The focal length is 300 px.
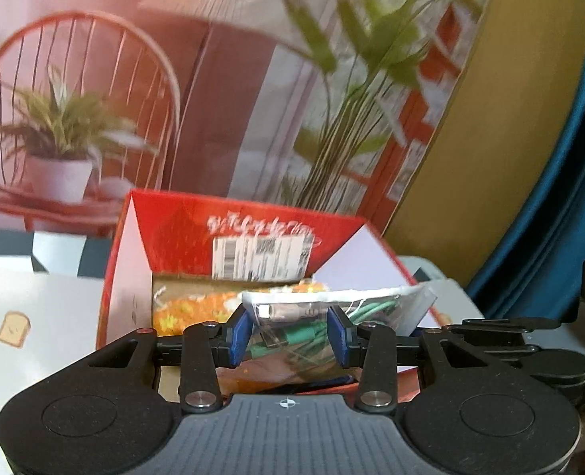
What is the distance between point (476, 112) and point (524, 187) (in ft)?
0.709

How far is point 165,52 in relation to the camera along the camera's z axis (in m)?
0.319

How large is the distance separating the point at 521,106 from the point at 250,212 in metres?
0.632

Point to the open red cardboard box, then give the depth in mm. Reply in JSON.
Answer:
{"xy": [254, 230], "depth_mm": 325}

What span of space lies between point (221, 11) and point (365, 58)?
0.776ft

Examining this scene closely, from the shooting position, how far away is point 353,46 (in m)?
0.385

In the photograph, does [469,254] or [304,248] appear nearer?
[304,248]

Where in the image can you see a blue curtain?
(565,171)

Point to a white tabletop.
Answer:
(35,310)

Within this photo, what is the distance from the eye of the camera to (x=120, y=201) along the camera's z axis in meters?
0.437

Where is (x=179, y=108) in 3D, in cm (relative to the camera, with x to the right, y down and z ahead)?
(-16.5, -18.9, 38.0)

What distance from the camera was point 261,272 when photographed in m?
0.362

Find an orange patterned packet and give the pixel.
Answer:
(198, 310)

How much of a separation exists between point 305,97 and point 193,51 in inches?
7.32

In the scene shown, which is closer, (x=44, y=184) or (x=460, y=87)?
(x=44, y=184)

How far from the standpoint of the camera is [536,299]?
433 mm

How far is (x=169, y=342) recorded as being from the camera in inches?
3.38

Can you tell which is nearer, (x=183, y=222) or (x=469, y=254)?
(x=183, y=222)

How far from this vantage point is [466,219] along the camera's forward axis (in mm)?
620

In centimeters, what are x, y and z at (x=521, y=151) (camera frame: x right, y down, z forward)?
(52.4, -19.6, 50.3)

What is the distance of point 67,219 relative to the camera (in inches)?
16.25
